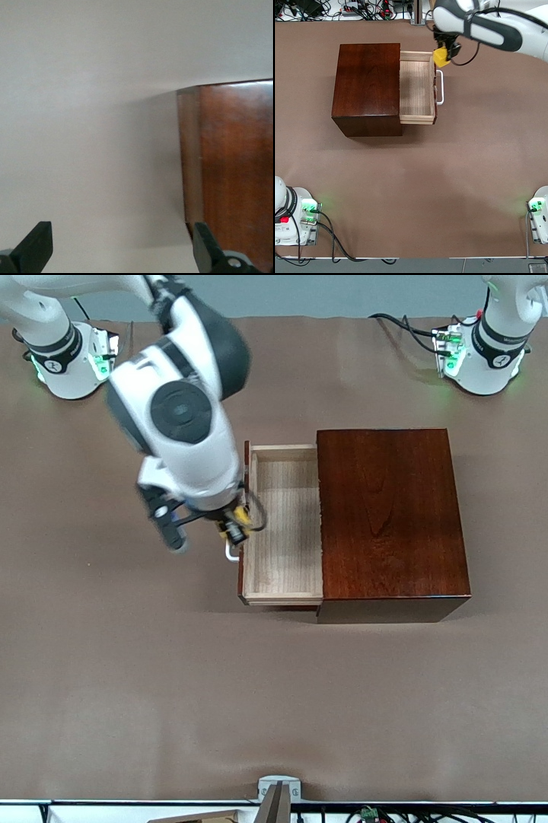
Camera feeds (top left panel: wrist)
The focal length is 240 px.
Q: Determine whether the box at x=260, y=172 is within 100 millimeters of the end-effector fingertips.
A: No.
